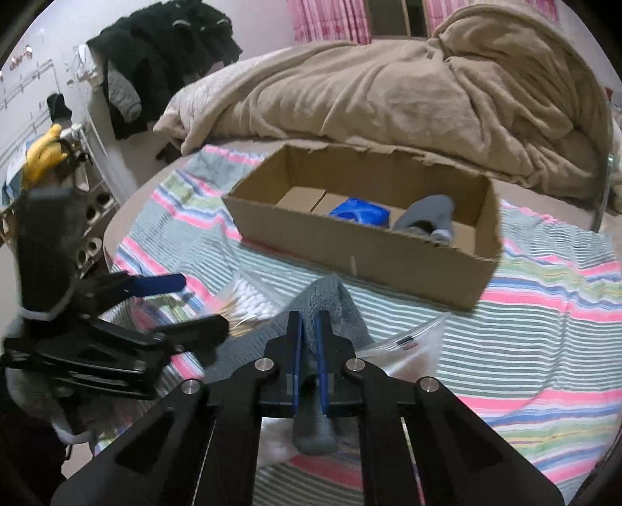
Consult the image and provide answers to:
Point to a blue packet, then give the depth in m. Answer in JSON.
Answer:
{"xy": [360, 212], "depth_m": 0.234}

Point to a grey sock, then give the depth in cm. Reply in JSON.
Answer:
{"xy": [331, 300], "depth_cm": 13.2}

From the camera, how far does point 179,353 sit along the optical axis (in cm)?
11.2

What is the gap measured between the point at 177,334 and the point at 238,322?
7.4 cm

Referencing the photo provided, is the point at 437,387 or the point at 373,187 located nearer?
the point at 437,387

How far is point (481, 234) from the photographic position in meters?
0.188

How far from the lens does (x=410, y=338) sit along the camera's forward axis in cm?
12.4

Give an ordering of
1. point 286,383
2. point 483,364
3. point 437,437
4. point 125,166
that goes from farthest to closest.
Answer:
point 125,166 → point 483,364 → point 286,383 → point 437,437

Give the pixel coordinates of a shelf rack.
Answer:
(89, 218)

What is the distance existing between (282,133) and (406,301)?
50.6 cm

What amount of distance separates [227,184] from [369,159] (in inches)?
10.96

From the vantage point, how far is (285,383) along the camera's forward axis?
0.235 feet

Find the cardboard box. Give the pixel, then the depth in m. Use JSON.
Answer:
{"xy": [362, 249], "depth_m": 0.179}

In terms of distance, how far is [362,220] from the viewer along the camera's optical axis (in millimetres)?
226

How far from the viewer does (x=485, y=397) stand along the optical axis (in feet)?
0.381

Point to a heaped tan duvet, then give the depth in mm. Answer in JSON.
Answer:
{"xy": [408, 97], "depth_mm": 346}

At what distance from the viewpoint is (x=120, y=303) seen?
0.502 ft

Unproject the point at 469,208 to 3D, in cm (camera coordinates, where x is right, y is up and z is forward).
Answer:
(17.4, 5.0, 21.1)

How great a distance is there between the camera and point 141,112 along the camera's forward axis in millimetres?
881

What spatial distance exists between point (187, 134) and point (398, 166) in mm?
654

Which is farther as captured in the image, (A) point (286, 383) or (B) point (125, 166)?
(B) point (125, 166)

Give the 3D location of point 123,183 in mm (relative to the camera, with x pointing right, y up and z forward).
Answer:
(-1288, 503, 1255)

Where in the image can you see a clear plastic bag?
(408, 346)
